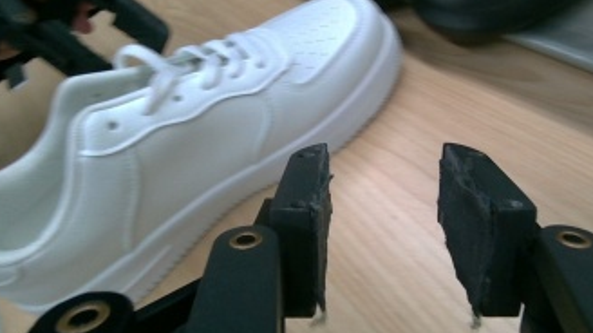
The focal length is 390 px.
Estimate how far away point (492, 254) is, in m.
0.075
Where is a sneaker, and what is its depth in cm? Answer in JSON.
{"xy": [147, 156], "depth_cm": 18.4}
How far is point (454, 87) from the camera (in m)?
0.260
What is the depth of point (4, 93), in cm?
42.3
